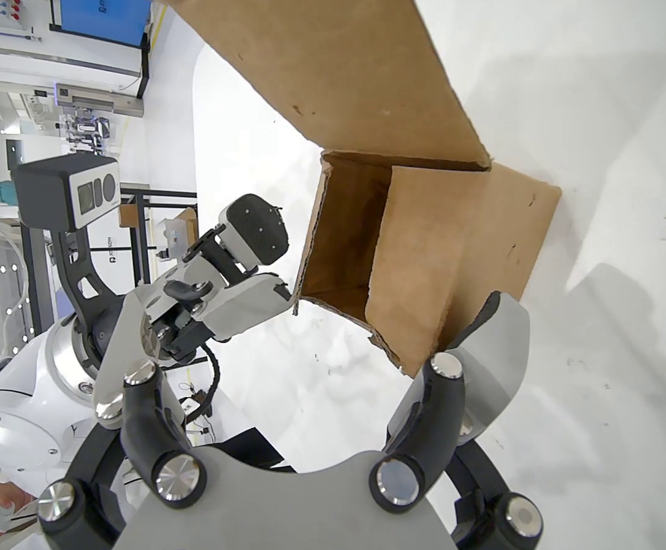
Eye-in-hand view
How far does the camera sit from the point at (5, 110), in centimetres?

From the viewpoint of this photo, the point at (5, 110) is 326.8 cm away.

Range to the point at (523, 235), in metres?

The point at (523, 235) has a depth from the camera of 0.130 m.

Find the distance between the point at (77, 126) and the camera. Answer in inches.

The point at (77, 126) has a depth from the camera of 144.4 in.

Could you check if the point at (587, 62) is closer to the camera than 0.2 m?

Yes

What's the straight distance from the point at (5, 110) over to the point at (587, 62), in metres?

The vector from the point at (5, 110) to the point at (587, 62) has a length of 5.953 m.

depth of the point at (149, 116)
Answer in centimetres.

The point at (149, 116) is at a depth of 363.8 cm.

